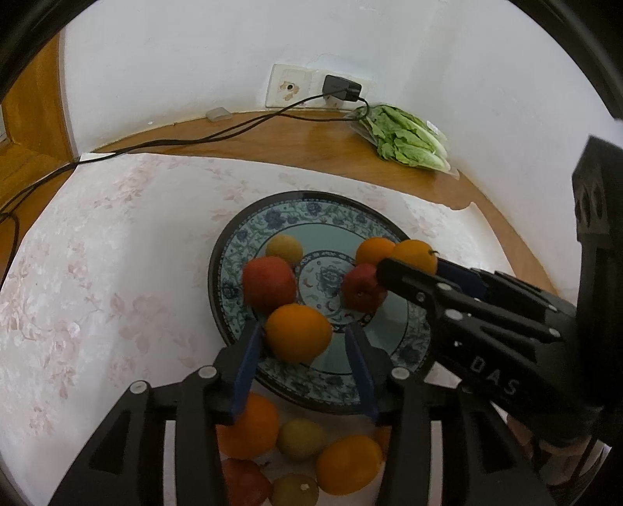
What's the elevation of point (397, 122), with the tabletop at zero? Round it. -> 6 centimetres
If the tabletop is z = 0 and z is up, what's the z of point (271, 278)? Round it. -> 3 centimetres
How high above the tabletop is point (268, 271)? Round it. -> 3 centimetres
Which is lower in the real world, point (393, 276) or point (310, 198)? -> Point (310, 198)
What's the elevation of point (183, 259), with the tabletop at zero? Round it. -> 0 centimetres
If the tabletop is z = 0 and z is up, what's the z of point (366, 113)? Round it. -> 5 centimetres
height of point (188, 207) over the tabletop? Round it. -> 0 centimetres
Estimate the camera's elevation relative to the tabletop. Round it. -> 14 centimetres
